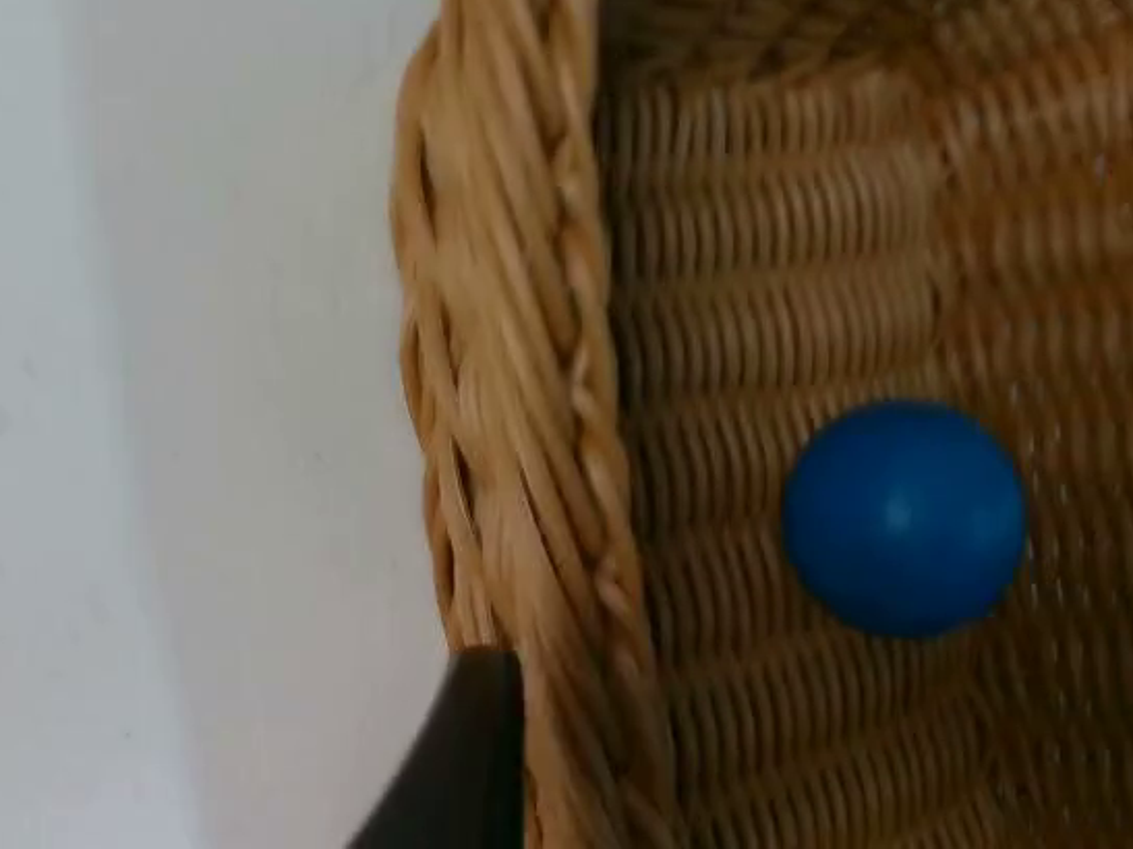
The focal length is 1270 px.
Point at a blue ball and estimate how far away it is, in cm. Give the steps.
Pixel: (904, 506)
Edge pixels: (783, 519), (1024, 519)
Apparent size = 1024 - 783 = 241 px
Actual size ~ 4.2 cm
Depth = focal length * actual size / apparent size = 1270 * 4.2 / 241 = 22.1 cm
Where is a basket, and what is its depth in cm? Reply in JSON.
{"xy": [769, 150], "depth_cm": 23.5}
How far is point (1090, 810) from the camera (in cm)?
24.0
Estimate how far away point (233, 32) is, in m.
0.204
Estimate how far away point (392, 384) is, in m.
0.220
